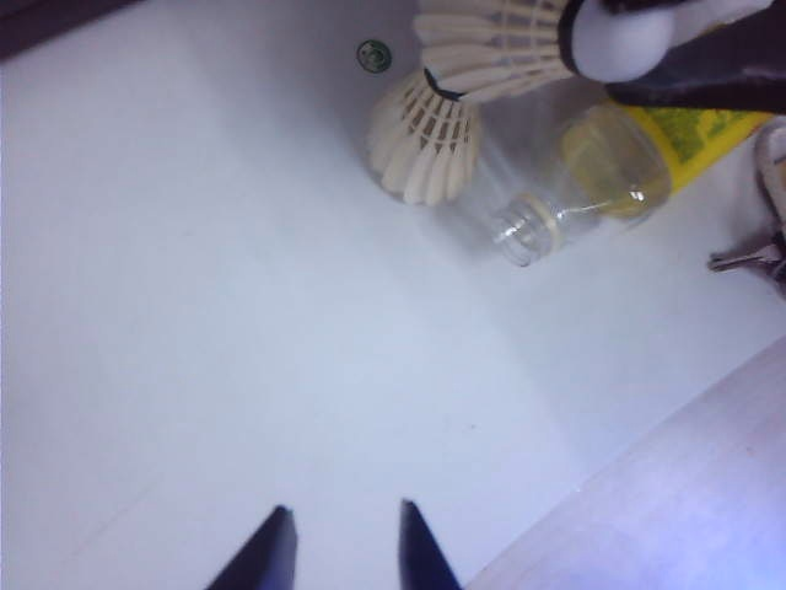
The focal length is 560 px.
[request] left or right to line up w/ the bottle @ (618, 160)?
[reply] The lateral correction needed for the bottle @ (618, 160) is to the right.
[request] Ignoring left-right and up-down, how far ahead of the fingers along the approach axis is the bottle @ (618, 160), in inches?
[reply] The axial distance from the jaws to the bottle @ (618, 160) is 7.3 in.
